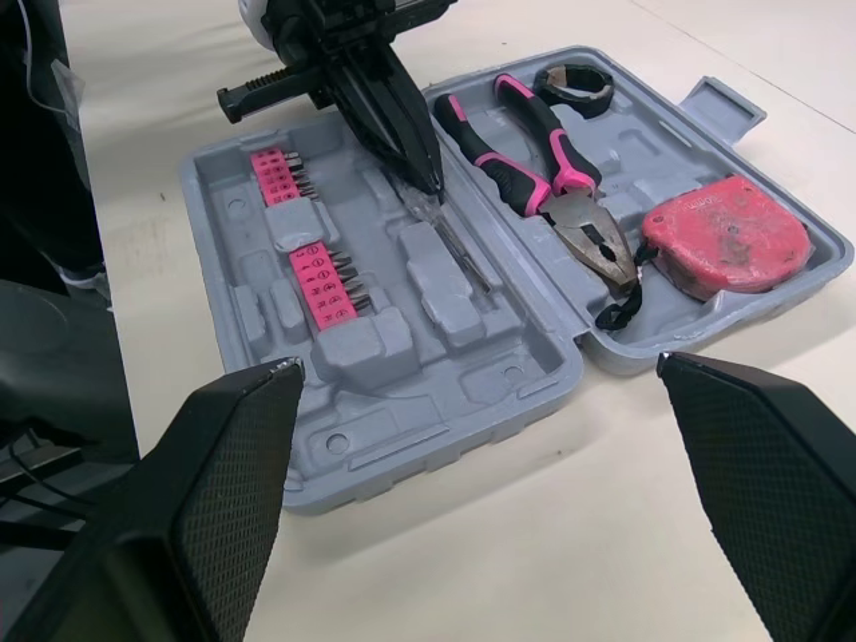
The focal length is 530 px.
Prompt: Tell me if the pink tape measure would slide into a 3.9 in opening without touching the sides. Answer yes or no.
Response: Yes

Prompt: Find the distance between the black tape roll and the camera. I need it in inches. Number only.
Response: 12.5

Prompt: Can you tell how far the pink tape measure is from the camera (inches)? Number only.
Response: 9.0

